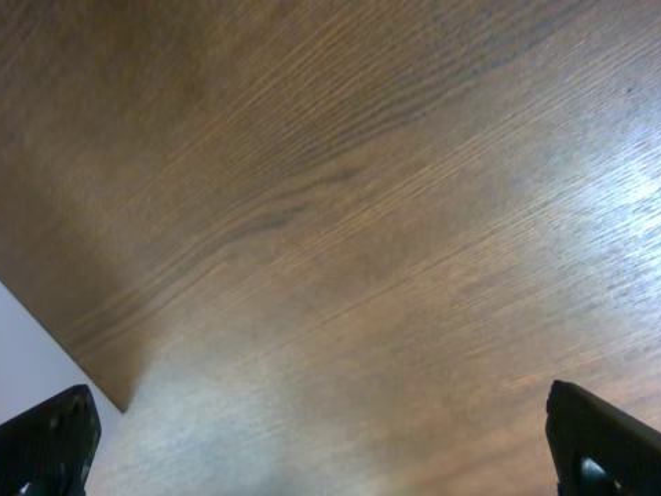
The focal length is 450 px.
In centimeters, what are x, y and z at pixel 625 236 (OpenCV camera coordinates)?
(16.6, -0.7, 25.6)

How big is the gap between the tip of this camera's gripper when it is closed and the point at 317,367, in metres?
0.238

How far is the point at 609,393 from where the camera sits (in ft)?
1.005

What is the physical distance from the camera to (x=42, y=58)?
0.246m

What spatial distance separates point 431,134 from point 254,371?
0.697 feet

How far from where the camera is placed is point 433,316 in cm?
29.5

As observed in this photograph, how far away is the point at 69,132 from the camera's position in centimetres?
26.5

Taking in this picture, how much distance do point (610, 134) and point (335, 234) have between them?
15.5cm

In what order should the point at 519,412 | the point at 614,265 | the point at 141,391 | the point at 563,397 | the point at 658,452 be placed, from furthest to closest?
the point at 141,391, the point at 519,412, the point at 614,265, the point at 563,397, the point at 658,452

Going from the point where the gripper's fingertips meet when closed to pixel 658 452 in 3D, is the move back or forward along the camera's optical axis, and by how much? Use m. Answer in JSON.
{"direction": "back", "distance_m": 0.027}

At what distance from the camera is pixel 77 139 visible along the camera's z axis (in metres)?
0.266

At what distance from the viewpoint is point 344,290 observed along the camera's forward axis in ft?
0.964

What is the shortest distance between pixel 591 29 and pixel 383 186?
0.123 meters

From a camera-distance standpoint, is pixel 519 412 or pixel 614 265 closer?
pixel 614 265

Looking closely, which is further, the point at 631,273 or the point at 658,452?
the point at 631,273

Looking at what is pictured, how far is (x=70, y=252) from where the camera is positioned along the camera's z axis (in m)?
0.306

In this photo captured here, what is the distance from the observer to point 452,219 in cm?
26.3

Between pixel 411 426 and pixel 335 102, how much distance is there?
0.244 metres

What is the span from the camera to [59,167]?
0.276 m

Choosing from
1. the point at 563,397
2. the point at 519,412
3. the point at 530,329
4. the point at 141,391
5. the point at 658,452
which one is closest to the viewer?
the point at 658,452

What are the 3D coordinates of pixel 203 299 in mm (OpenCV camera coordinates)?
(-90, 36, 311)

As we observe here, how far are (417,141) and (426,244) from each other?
0.063m

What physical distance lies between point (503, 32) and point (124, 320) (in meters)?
0.306

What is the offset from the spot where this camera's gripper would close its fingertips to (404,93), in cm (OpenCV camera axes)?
(4.3, -11.5, 13.9)

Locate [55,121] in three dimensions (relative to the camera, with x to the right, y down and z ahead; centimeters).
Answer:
(-16.7, -7.7, 26.3)

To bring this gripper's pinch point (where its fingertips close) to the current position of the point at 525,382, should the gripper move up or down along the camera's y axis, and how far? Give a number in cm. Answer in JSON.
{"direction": "down", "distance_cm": 5.7}
